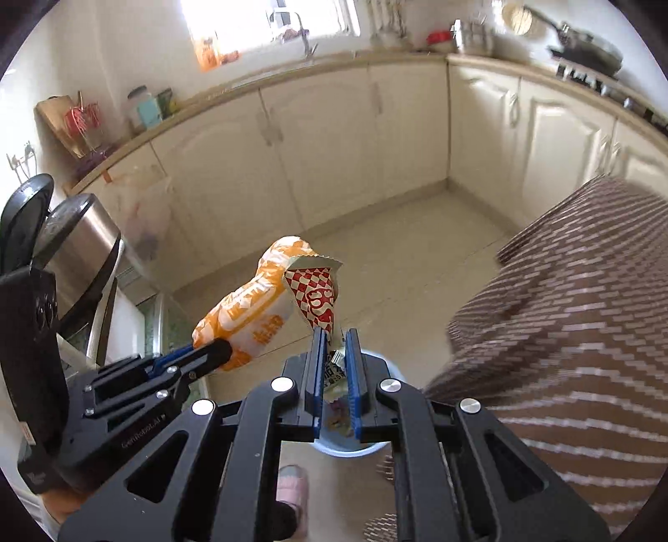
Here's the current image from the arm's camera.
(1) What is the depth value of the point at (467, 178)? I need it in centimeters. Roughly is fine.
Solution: 116 centimeters
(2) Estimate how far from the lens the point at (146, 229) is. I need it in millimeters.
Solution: 737 millimeters
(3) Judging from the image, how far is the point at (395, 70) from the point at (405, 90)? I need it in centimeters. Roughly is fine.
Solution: 10 centimeters
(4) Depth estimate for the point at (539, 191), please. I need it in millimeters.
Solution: 752 millimeters
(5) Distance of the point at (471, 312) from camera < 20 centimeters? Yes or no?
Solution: No
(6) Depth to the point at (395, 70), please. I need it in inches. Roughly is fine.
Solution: 31 inches
